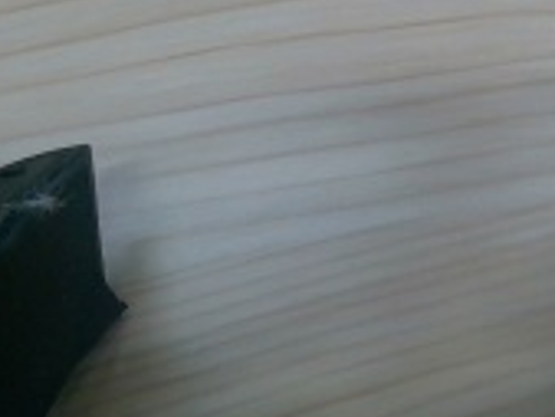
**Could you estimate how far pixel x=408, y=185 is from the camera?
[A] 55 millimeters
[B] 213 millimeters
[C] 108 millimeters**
[C] 108 millimeters

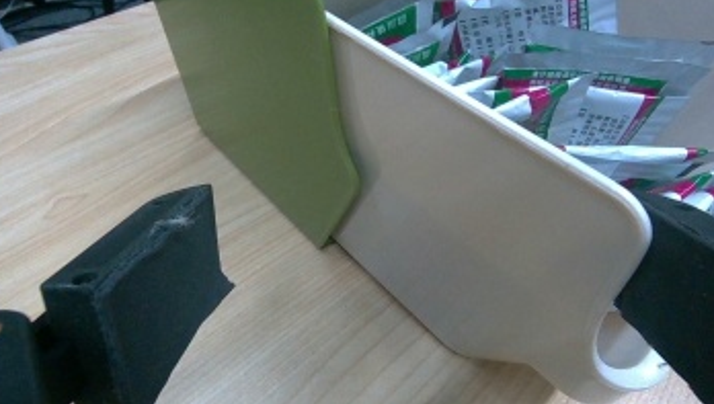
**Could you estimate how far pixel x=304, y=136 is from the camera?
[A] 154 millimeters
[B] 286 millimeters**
[A] 154 millimeters

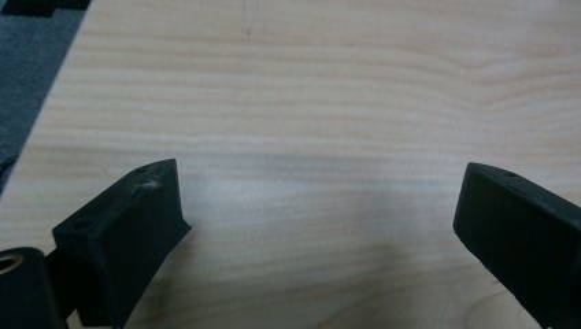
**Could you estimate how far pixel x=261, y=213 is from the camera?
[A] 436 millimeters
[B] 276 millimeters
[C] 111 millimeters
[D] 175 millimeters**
[C] 111 millimeters

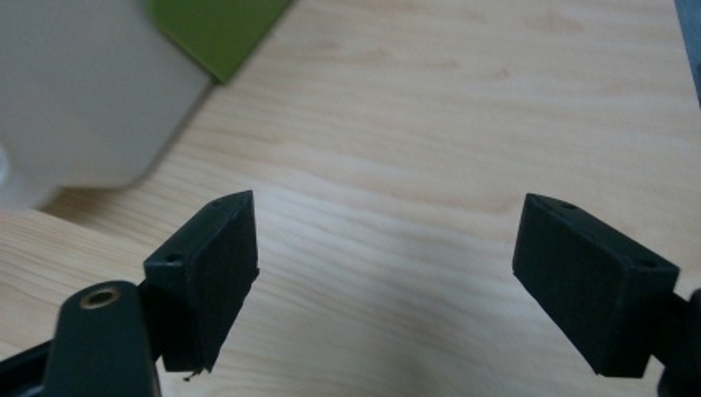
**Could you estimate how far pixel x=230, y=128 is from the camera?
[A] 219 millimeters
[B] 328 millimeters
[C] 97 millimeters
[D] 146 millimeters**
[A] 219 millimeters

